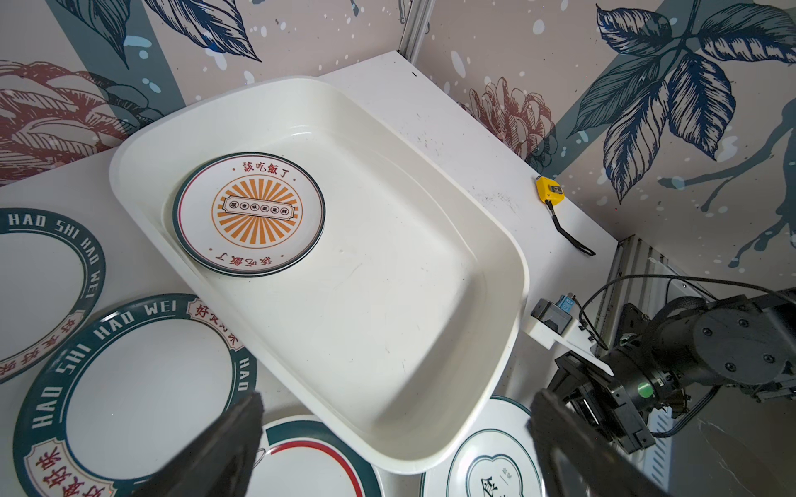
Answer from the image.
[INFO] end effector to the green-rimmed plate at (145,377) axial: 0.131 metres.
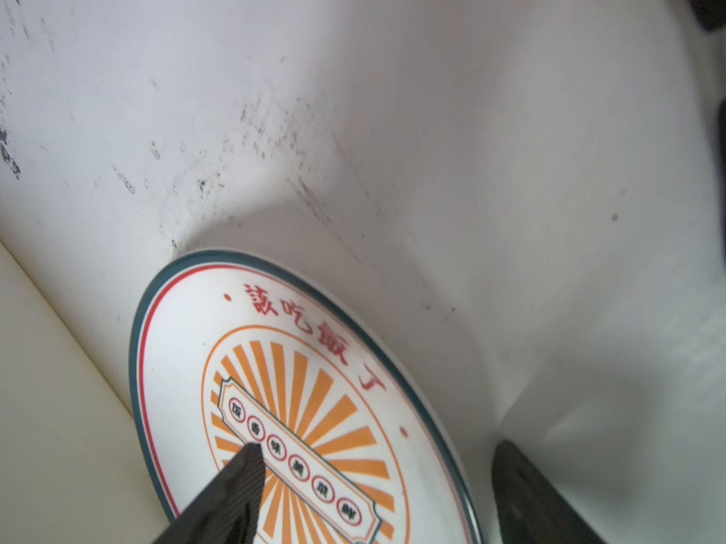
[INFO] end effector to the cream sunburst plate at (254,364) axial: 0.039 metres.
